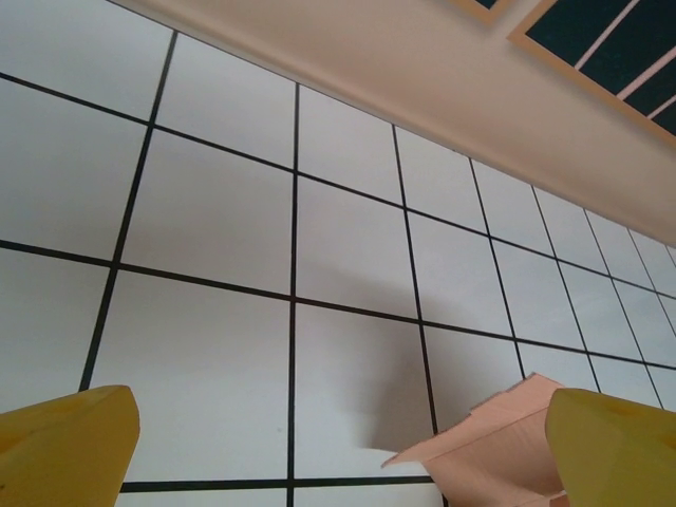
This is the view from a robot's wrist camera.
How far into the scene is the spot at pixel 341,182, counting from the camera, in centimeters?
32.5 cm
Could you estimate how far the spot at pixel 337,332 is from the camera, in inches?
10.3 in
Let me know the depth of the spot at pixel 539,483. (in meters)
0.218 m
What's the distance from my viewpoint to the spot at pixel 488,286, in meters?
0.358 m
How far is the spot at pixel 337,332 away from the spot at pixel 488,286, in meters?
0.163 m
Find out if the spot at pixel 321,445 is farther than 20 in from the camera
no
